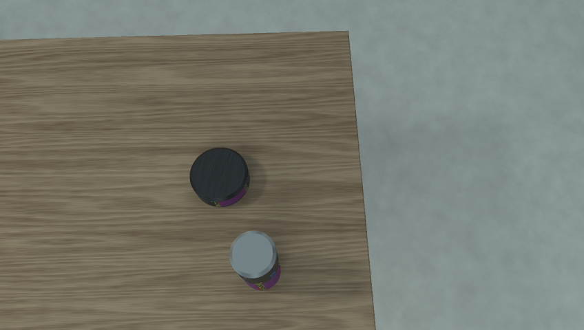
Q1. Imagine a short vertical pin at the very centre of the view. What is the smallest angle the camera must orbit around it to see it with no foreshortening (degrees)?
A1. 68 degrees

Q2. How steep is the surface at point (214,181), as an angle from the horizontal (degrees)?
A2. 0 degrees

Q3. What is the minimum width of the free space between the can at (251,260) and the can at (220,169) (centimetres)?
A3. 8.0 cm

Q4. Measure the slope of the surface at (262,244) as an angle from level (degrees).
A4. 0 degrees

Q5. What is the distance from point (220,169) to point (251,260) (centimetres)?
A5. 18.8 cm

